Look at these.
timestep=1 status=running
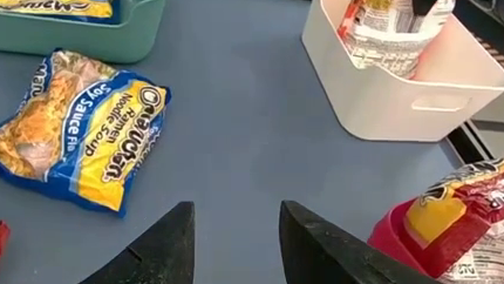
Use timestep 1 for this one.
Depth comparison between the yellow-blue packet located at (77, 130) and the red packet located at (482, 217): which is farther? The yellow-blue packet
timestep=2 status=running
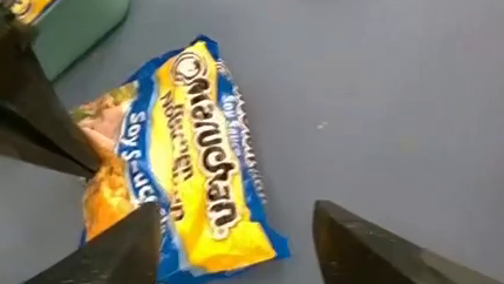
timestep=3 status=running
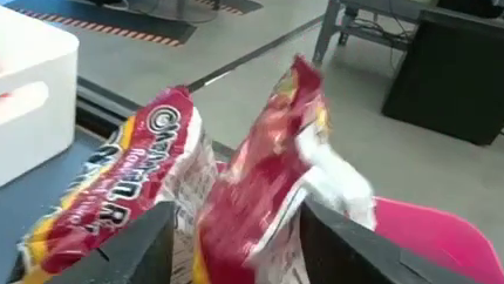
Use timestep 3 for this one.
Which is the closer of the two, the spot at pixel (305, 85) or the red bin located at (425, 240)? The spot at pixel (305, 85)
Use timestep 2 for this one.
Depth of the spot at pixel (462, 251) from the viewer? 5.9 inches
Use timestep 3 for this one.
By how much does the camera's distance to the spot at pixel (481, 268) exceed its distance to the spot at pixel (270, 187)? 2.6 inches
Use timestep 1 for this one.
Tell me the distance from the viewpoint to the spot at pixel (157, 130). 11.9 inches
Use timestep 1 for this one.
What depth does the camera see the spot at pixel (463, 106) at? 14.6 inches
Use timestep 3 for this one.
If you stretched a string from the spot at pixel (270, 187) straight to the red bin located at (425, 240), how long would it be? 4.6 inches
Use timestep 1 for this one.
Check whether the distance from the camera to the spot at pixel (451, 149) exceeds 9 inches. Yes
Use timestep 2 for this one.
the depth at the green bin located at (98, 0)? 10.2 inches
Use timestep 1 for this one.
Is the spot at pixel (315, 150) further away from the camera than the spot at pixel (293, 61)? No
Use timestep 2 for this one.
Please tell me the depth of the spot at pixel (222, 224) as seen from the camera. 6.3 inches
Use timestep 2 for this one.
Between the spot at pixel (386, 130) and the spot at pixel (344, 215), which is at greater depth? The spot at pixel (386, 130)
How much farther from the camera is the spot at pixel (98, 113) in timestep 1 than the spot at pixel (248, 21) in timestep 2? 1.4 inches
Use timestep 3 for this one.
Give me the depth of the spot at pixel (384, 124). 92.3 inches
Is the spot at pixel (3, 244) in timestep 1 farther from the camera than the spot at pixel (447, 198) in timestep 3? No
